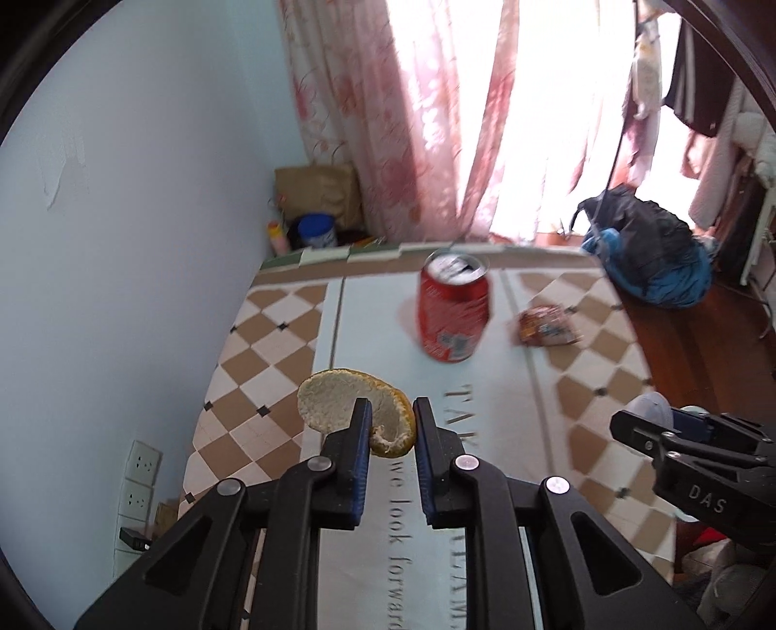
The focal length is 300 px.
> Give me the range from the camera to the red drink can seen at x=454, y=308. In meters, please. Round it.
0.27
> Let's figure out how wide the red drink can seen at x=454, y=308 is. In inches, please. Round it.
3
